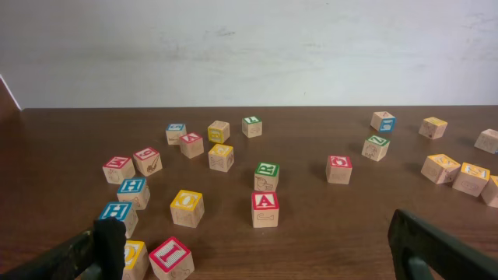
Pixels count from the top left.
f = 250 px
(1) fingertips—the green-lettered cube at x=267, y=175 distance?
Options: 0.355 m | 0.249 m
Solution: 0.249 m
